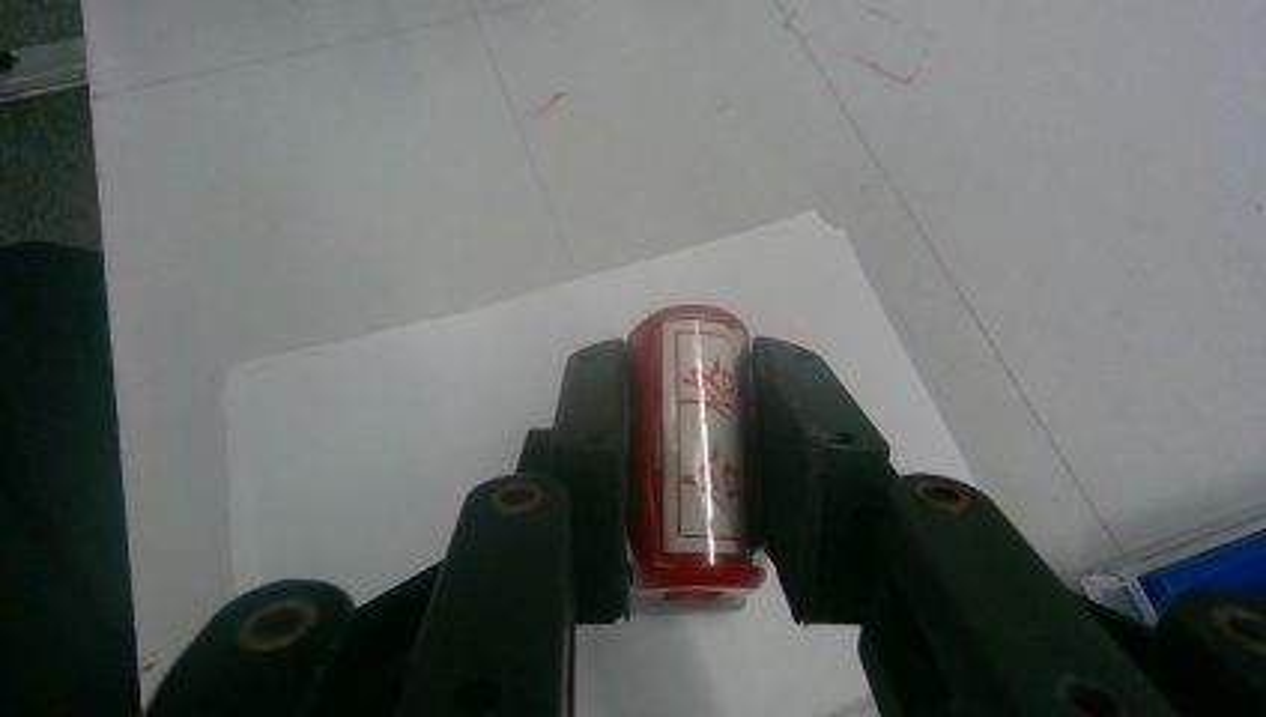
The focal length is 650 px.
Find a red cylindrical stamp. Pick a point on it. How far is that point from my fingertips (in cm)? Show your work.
Where the fingertips would meet: at (682, 407), depth ≈ 11.2 cm
Red cylindrical stamp: at (688, 345), depth ≈ 10.5 cm
Ahead = object depth - fingertip depth = 10.5 - 11.2 = -0.7 cm
Right of the fingertips ≈ 0.0 cm
Down from the fingertips ≈ -1.1 cm
Distance = √(ahead² + right² + down²) = √((-0.7)² + 0.0² + (-1.1)²) = 1.3 cm
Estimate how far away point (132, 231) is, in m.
0.159
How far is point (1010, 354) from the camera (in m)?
0.160
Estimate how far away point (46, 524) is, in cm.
20.2
